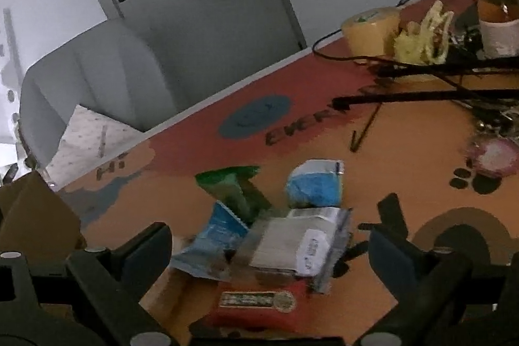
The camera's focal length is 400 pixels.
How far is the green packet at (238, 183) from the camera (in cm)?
32.5
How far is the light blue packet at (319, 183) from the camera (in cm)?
31.4
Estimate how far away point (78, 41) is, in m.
1.112
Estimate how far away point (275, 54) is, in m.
2.167
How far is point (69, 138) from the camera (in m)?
1.047
